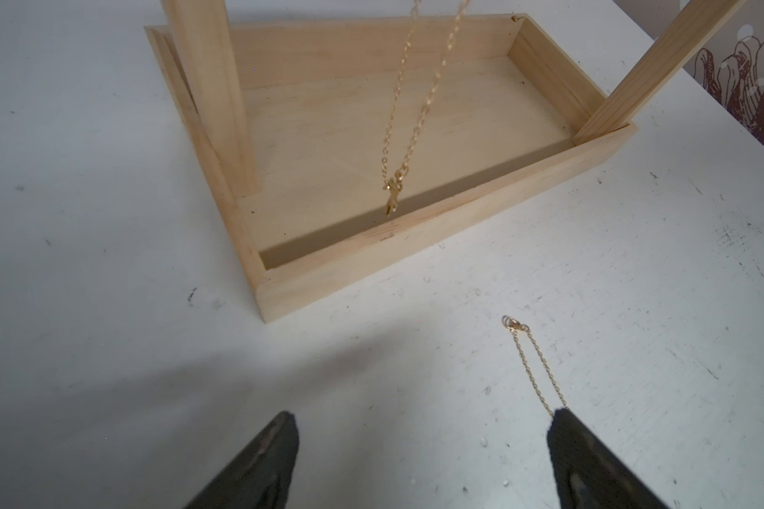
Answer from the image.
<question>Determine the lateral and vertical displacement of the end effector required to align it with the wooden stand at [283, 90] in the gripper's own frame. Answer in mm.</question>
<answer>It's 91 mm to the left and 82 mm up.</answer>
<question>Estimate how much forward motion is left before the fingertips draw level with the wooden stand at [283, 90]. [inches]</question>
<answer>6.5 in along the approach axis.</answer>
